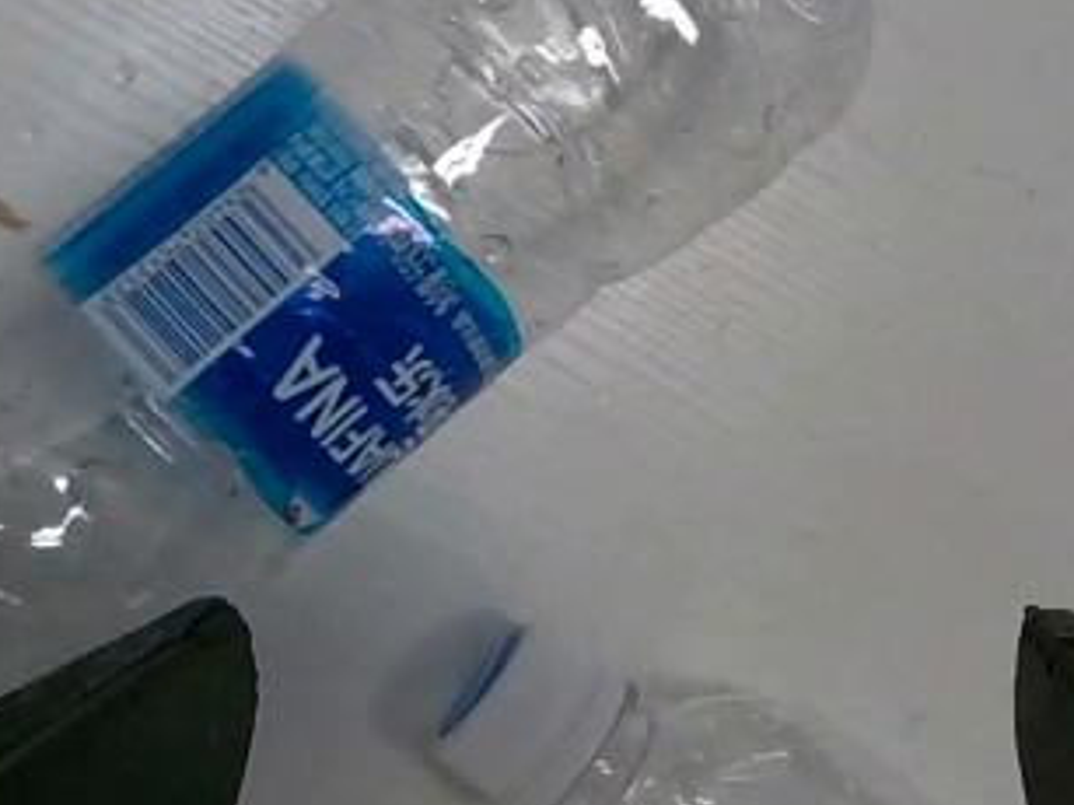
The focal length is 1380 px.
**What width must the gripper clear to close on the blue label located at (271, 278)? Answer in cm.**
~5.2 cm

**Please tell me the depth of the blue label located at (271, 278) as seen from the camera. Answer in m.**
~0.177 m

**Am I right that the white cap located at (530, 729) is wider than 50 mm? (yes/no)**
No

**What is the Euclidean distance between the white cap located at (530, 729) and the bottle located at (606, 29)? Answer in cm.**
~13.2 cm

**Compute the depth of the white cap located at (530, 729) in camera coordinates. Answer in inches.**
~10.4 in

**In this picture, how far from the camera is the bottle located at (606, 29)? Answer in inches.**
~9.8 in

